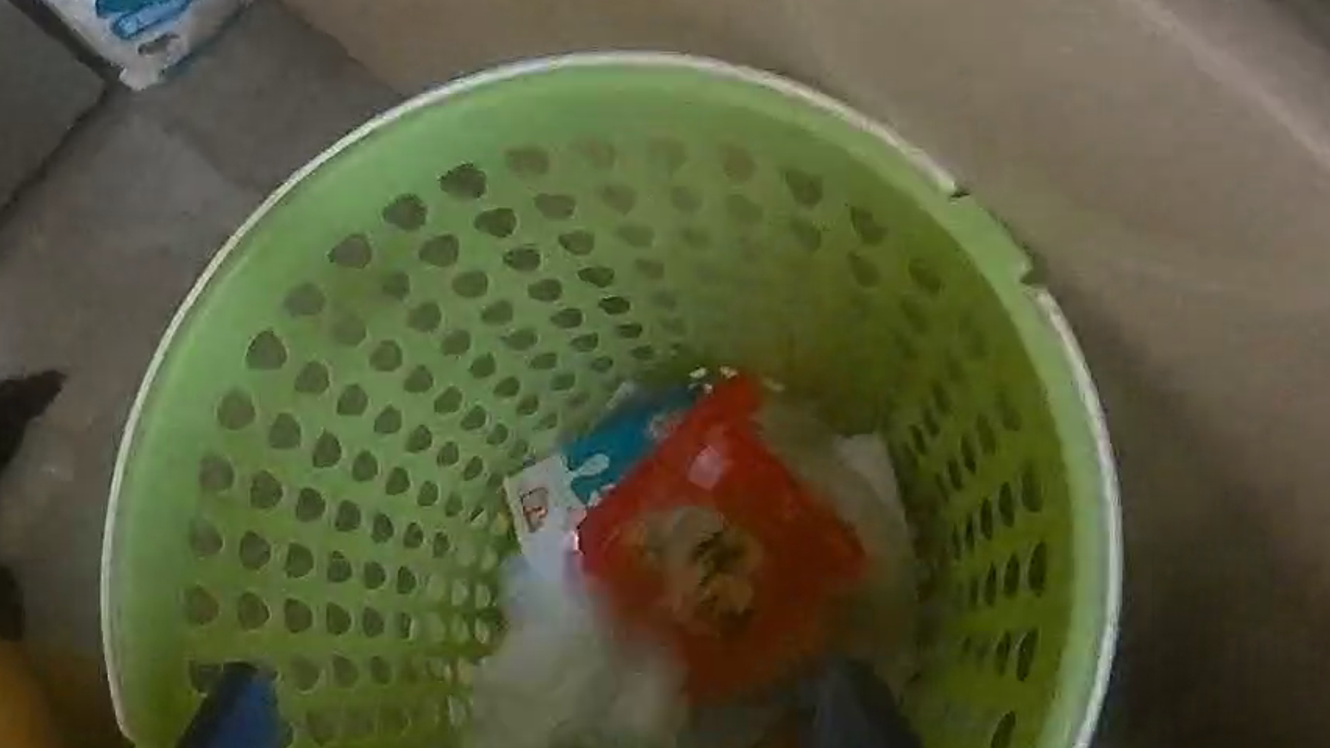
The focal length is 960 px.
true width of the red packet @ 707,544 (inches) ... 4
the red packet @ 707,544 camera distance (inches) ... 15
